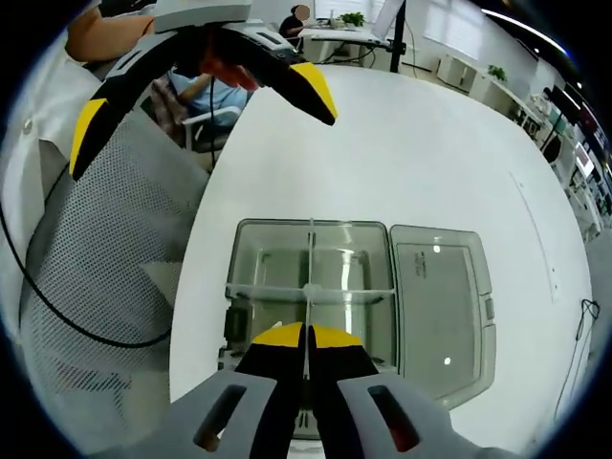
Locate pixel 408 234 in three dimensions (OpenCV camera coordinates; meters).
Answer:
(0.086, 0.000, 0.155)

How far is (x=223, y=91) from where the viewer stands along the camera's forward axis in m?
0.701

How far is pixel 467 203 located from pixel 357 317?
21.8 centimetres

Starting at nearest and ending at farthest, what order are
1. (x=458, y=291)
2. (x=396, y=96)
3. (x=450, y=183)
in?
(x=458, y=291), (x=450, y=183), (x=396, y=96)

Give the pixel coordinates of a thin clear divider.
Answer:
[311, 258]

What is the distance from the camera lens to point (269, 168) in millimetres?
242

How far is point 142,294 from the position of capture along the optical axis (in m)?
0.149

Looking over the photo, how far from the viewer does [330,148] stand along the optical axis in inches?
10.14

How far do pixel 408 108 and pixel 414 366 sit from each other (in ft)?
1.470

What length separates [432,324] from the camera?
0.129 m

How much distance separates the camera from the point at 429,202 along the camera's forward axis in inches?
8.38

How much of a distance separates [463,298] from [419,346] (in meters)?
0.064

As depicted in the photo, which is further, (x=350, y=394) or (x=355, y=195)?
(x=355, y=195)

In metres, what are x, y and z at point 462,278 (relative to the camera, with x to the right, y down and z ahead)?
(0.145, 0.041, 0.144)

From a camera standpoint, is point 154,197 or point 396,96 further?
point 396,96

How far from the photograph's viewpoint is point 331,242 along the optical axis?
173mm

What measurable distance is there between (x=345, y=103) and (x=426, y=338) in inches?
15.34

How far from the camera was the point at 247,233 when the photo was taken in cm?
15.5
